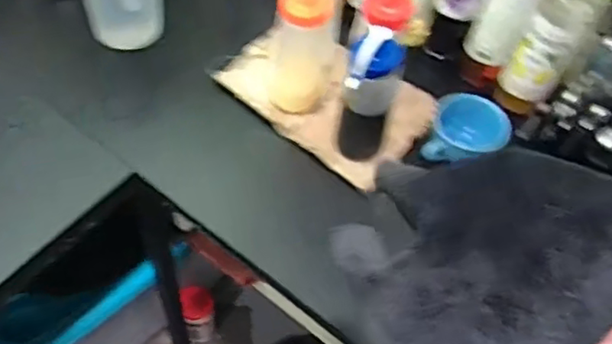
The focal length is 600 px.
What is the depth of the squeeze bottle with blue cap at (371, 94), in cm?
77.3
